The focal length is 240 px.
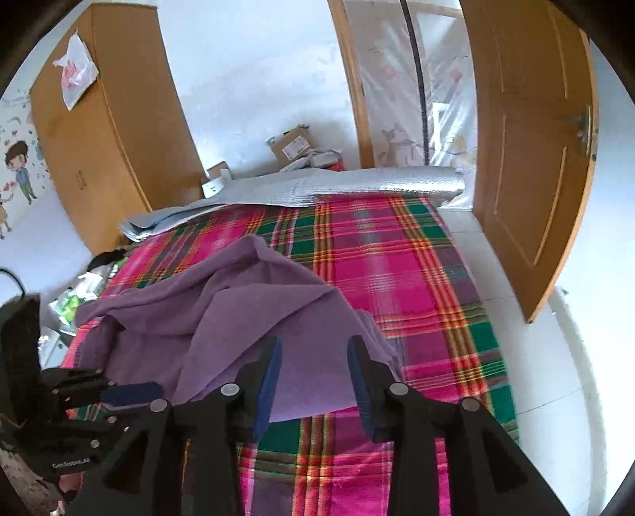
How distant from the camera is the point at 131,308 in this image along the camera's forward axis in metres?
0.27

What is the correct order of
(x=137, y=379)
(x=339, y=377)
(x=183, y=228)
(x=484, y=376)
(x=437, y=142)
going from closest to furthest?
1. (x=339, y=377)
2. (x=484, y=376)
3. (x=137, y=379)
4. (x=183, y=228)
5. (x=437, y=142)

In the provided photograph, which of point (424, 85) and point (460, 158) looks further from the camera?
point (460, 158)

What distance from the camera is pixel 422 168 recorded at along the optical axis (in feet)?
1.41

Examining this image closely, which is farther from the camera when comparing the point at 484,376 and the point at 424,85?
the point at 424,85

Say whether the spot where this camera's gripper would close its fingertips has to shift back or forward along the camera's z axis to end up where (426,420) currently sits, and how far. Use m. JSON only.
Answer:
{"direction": "back", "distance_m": 0.069}

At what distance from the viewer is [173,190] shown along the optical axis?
3.510ft

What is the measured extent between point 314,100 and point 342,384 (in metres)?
1.31

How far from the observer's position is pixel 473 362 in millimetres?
189

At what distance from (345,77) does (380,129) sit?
0.47 metres

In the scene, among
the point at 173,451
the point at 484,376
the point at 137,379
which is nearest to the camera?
the point at 173,451

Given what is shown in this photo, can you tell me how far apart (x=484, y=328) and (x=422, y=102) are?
1556 millimetres

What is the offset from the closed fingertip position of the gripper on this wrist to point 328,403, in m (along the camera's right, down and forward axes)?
(0.008, 0.049, 0.024)

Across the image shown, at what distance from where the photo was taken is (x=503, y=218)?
104.4 cm

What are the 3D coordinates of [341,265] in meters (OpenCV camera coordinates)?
(0.036, -0.019, 0.335)

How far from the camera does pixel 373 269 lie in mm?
315

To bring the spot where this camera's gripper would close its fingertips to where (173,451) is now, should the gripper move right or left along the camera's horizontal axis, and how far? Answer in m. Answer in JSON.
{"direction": "left", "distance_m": 0.045}

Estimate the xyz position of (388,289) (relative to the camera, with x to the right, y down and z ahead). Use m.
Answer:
(0.088, 0.012, 0.285)

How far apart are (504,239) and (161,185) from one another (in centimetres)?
185.6

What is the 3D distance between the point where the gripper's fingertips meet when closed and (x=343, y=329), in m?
0.04

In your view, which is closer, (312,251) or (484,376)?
(484,376)

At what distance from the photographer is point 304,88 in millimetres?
962

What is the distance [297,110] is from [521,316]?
1.55 m

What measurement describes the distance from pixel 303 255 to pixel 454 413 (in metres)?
0.32

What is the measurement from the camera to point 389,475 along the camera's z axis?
0.454 ft

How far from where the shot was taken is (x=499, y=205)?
1.07 metres

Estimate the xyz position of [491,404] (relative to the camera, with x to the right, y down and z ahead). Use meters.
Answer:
(0.158, 0.112, 0.154)
